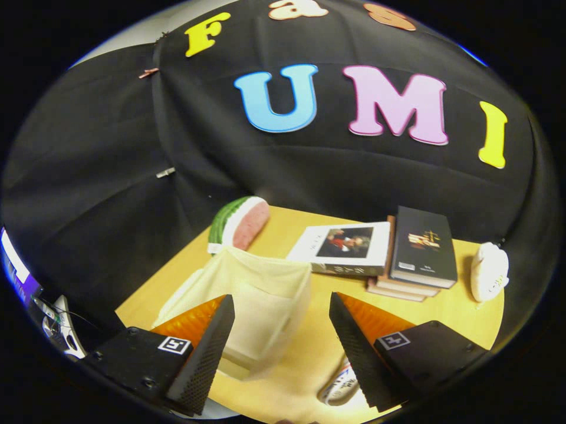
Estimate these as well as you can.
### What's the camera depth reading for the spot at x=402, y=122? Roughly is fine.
Roughly 50 cm from the viewpoint.

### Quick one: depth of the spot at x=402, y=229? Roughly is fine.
It's about 44 cm away.

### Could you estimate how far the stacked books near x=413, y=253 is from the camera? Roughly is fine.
It's 36 cm away.

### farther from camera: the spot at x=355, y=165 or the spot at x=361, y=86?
The spot at x=355, y=165 is farther.

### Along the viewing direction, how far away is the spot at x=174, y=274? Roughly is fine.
I'd say 56 cm.

